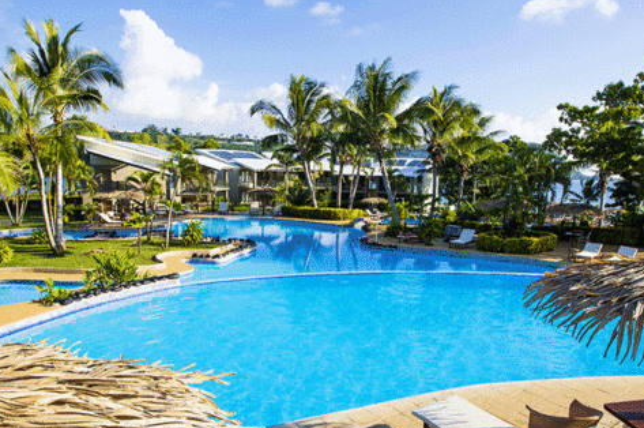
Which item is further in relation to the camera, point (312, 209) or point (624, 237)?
point (312, 209)

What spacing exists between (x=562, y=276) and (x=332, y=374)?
4.53 m

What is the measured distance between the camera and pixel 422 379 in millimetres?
7504

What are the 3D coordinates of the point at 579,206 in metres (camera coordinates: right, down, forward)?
(12.18, -0.34, 20.44)

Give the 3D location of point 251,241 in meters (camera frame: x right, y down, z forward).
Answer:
(-3.05, 1.28, 20.46)

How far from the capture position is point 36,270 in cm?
1358

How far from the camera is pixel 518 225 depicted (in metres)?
20.3

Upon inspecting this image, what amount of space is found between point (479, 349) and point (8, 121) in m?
14.8

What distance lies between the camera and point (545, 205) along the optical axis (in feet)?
68.0

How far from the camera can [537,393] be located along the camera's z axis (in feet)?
18.2

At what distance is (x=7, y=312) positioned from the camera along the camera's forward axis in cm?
965

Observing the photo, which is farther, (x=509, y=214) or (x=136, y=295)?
(x=509, y=214)

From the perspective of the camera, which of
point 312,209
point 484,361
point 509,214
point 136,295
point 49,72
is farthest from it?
point 312,209

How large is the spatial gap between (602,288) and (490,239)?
14580mm

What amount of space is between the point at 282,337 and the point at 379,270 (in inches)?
256

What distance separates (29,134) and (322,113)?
1704 centimetres

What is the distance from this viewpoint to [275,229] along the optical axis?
26.9 metres

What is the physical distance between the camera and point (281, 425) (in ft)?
16.5

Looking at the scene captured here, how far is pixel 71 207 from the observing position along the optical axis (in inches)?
1034

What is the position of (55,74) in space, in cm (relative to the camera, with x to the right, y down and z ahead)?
(-837, -438, 1541)

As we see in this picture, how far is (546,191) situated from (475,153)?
5.12 metres

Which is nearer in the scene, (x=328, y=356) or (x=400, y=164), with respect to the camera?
(x=328, y=356)

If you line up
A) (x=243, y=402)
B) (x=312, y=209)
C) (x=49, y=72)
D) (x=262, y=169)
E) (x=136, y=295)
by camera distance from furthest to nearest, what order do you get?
(x=262, y=169) → (x=312, y=209) → (x=49, y=72) → (x=136, y=295) → (x=243, y=402)
